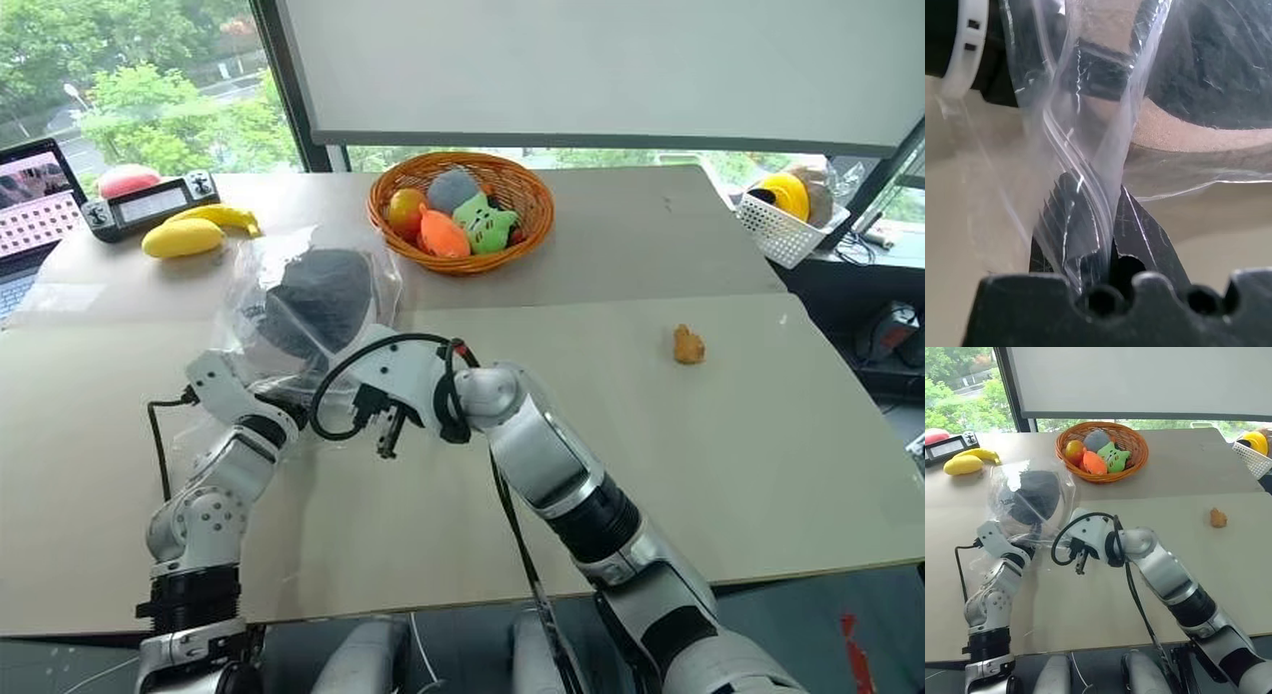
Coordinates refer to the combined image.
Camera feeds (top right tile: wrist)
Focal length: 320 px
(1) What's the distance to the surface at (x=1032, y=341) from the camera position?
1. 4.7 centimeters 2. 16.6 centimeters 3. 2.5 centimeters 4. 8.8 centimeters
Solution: 1. 4.7 centimeters
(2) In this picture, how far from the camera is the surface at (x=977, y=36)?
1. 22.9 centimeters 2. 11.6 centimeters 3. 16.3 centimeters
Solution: 2. 11.6 centimeters
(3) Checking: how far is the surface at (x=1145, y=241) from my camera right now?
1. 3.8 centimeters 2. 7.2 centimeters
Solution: 2. 7.2 centimeters
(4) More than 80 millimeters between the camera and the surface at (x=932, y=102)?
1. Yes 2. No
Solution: 1. Yes
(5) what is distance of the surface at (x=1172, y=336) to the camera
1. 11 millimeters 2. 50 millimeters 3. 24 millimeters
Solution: 2. 50 millimeters
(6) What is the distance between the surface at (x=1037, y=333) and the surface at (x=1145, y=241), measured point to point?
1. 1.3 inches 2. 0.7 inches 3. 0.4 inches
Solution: 1. 1.3 inches
